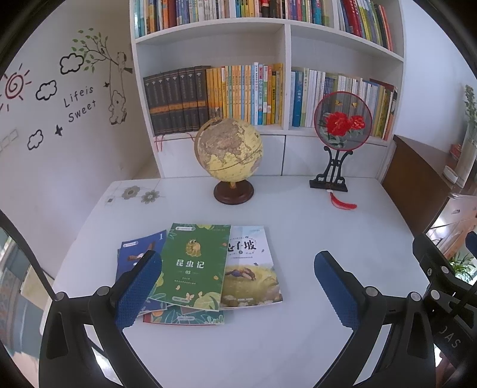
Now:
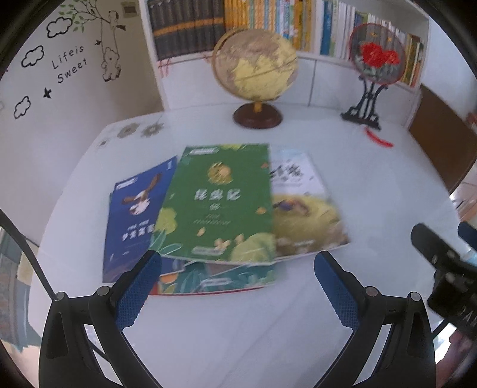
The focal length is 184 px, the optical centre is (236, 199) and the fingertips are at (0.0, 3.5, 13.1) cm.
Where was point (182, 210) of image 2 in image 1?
[167, 272]
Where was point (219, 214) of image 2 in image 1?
[189, 277]
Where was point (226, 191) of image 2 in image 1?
[195, 262]
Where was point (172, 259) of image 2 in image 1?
[160, 301]
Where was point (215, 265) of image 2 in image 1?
[185, 308]
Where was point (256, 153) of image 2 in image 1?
[221, 233]
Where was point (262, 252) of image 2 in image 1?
[212, 304]
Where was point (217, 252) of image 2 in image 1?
[186, 301]
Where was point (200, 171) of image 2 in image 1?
[181, 245]
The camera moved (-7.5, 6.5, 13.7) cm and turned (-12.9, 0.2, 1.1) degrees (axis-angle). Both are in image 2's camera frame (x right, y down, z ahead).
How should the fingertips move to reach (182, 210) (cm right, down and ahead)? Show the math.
Same point in image 1: (167, 272)
Lens distortion: too large to triangulate
Depth ~ 26.0 cm
Right of the camera ~ -7.8 cm
Down from the camera ~ 1.7 cm
Offset = (right, down, depth) - fingertips = (-7.8, 1.7, 26.0) - (0.0, 3.5, 13.1) = (-7.8, -1.8, 12.9) cm
Between the fingers? no
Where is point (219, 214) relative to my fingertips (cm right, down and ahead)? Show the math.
Same point in image 1: (189, 277)
Lens distortion: too large to triangulate
Depth ~ 25.2 cm
Right of the camera = (x - centre x) * depth / focal length = (219 - 236) * 25.2 / 184 = -2.3 cm
Down from the camera = (y - centre y) * depth / focal length = (214 - 199) * 25.2 / 184 = 2.1 cm
Offset = (right, down, depth) - fingertips = (-2.3, 2.1, 25.2) - (0.0, 3.5, 13.1) = (-2.3, -1.4, 12.1) cm
Between the fingers? no
